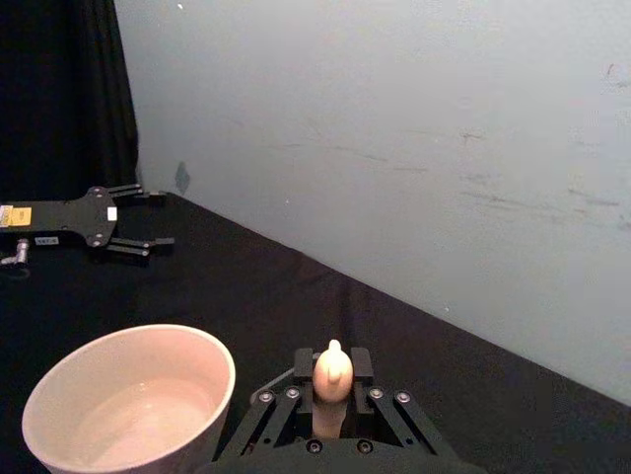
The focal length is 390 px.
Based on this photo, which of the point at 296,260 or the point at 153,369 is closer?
the point at 153,369

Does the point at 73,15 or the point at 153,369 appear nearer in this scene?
the point at 153,369

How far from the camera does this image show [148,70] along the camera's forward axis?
825 millimetres

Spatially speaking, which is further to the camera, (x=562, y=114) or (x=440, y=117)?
(x=440, y=117)

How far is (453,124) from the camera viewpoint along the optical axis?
16.20 inches

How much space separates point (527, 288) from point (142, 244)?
1.283ft

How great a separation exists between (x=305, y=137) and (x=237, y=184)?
20.0 centimetres

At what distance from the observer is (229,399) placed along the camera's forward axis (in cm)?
25.5

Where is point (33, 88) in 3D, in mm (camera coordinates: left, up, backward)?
(606, 321, -830)

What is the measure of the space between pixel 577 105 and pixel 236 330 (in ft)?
1.31

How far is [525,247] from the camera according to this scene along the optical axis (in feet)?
1.29

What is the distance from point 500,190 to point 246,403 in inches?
12.74

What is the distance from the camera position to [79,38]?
2.767 ft

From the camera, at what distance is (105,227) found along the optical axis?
36.8 cm

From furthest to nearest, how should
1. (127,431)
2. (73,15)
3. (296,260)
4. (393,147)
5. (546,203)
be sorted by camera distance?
(73,15)
(296,260)
(393,147)
(546,203)
(127,431)

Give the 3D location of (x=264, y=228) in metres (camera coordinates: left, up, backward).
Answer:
(0.087, 0.015, -0.690)

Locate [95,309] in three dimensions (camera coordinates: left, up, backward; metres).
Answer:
(0.262, -0.087, -0.462)

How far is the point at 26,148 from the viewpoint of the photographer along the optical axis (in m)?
0.85

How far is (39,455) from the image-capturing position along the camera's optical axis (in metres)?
0.21

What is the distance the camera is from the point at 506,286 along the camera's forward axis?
41.9cm

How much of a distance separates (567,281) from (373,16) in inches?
13.87

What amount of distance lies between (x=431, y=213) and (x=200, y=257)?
13.78 inches

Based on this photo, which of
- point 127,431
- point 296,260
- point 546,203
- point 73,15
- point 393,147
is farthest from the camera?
point 73,15
